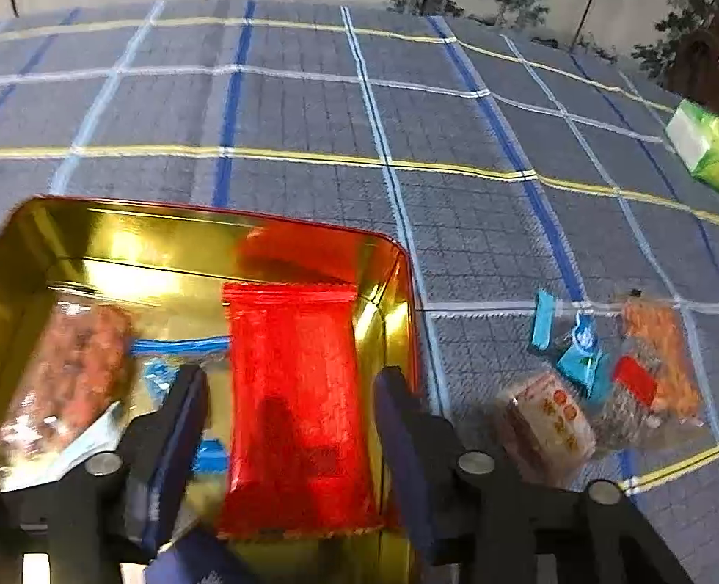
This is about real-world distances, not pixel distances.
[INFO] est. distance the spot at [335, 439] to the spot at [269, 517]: 0.040 m
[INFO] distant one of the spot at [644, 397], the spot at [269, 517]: The spot at [644, 397]
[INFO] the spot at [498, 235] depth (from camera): 0.269 m
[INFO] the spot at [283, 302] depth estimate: 0.197 m
